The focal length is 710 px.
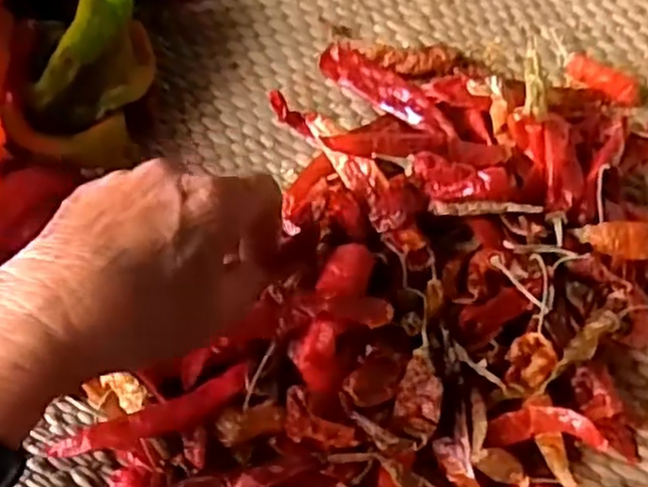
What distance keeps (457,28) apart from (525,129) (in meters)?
0.120

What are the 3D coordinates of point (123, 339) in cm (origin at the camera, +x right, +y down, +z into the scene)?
(-6.9, 3.3, 23.6)

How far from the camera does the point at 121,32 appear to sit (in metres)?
0.406

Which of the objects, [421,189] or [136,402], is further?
[421,189]

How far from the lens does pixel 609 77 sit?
1.567 ft

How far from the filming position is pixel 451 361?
0.343 meters

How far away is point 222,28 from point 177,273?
0.895 feet

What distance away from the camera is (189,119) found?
436 millimetres

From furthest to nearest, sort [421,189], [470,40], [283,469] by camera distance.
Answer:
[470,40] > [421,189] > [283,469]

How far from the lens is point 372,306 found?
0.353 meters

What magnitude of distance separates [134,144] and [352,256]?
0.481 ft

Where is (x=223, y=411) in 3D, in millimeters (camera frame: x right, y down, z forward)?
(-49, 81, 329)

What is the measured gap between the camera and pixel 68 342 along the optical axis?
0.216m

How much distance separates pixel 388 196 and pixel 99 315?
0.207 m

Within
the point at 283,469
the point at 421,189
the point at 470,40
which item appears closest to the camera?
the point at 283,469

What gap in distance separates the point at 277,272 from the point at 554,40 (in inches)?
11.28

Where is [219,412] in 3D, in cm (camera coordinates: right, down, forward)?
(-5.1, 8.1, 32.8)

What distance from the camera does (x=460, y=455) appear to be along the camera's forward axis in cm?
33.3

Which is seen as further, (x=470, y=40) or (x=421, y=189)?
(x=470, y=40)

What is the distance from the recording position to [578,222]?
402 millimetres

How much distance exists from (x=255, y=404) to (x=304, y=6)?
279 mm

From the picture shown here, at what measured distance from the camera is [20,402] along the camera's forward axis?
208 millimetres
